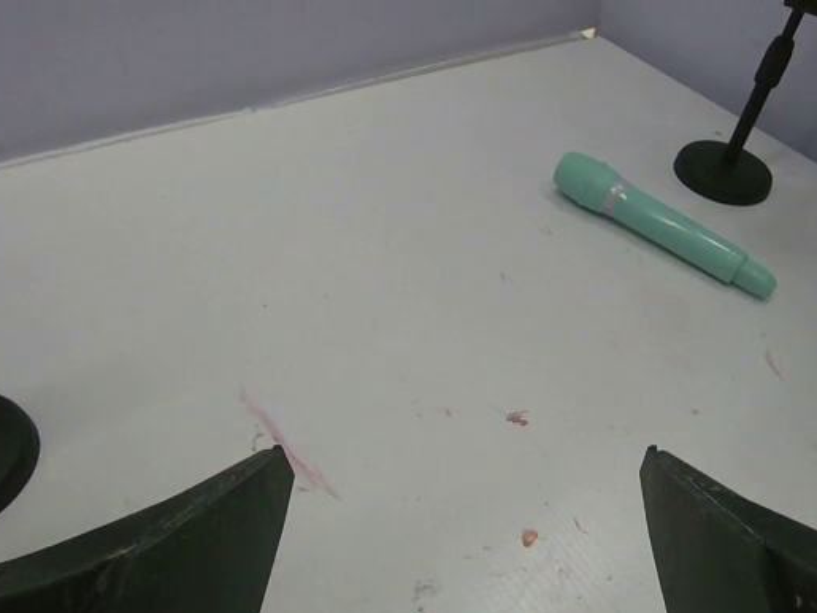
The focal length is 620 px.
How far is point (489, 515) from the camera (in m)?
0.398
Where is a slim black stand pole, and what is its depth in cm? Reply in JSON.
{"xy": [717, 170], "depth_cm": 68.4}
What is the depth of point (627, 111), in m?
0.775
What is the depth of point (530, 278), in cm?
54.9
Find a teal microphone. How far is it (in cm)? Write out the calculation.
Position in the image: (584, 178)
Endpoints: (559, 166), (776, 283)
Size in the image = √((776 − 559)² + (283 − 166)²) = 247 px
True size ≈ 23.2 cm
Depth = focal length × true size ÷ size in the image = 620 × 23.2 ÷ 247 = 58.2 cm
